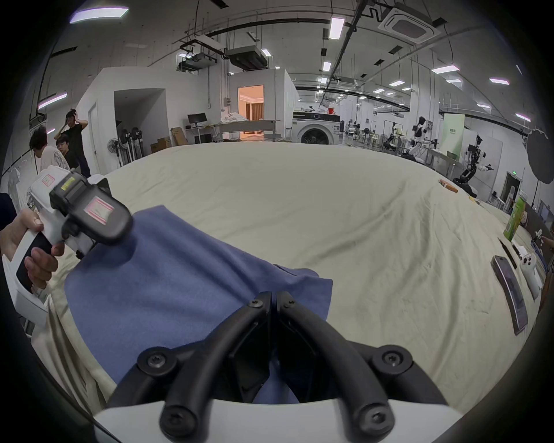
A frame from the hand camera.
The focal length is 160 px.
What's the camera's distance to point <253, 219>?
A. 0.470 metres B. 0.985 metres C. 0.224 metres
C. 0.224 metres

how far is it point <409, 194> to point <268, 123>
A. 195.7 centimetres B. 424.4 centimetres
A. 195.7 centimetres

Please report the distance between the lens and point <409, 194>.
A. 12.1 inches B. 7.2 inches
A. 12.1 inches

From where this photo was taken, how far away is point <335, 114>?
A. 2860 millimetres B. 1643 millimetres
B. 1643 millimetres

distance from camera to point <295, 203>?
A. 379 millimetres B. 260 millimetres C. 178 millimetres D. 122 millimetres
B. 260 millimetres

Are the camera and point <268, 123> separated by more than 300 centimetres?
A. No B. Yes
A. No

